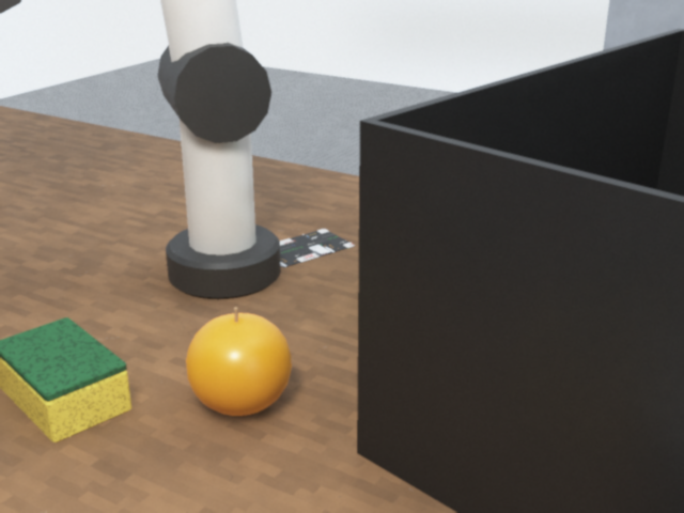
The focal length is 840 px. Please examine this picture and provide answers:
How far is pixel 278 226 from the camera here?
89.2 cm

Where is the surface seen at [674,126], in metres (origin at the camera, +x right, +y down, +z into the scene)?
(0.291, -0.114, 0.737)

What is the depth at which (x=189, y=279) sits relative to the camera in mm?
733

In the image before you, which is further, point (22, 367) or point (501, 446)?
point (22, 367)

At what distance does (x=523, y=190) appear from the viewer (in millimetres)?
393

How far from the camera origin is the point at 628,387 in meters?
0.385

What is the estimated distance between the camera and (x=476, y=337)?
0.441 m

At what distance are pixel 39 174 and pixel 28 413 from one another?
21.15 inches

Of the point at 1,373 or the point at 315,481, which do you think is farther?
the point at 1,373

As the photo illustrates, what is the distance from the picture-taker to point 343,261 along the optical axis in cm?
81.1

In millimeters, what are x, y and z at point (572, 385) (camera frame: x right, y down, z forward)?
(111, 62, 407)

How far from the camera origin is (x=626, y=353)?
38.1 cm

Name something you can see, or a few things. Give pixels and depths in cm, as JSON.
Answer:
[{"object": "card", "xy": [310, 247], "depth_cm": 83.9}, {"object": "sponge", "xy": [63, 378], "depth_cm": 55.3}]

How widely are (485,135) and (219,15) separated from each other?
25.1cm

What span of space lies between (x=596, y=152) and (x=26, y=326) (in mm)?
481

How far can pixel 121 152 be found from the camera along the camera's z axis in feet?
3.694

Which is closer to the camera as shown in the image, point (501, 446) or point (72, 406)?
point (501, 446)

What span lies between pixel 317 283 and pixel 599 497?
0.392 meters
